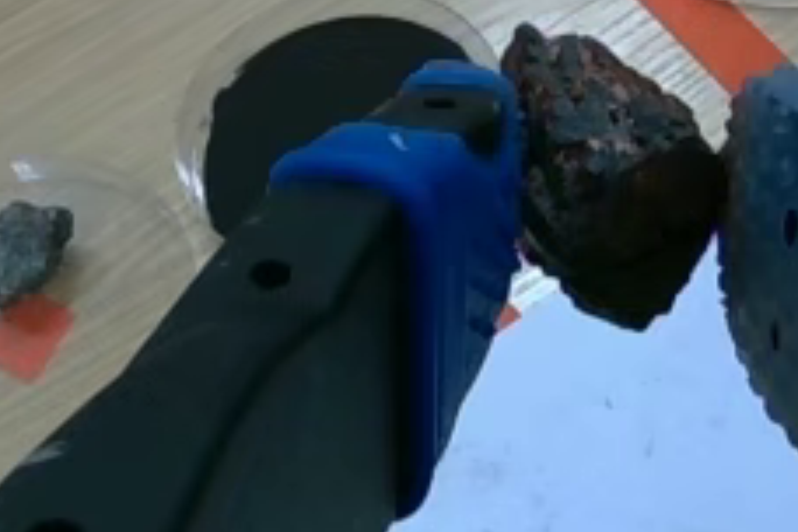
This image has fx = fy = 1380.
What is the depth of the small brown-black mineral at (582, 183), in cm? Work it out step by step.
Actual size ≈ 2.4 cm
Endpoints: (529, 257), (654, 85)
Size in pixels = sqrt((654 - 529)^2 + (257 - 85)^2) = 213 px
Depth = focal length * actual size / size in pixels = 1380 * 2.4 / 213 = 15.5 cm
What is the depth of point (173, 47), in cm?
39.5
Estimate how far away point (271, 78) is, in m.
0.385
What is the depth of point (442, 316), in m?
0.124
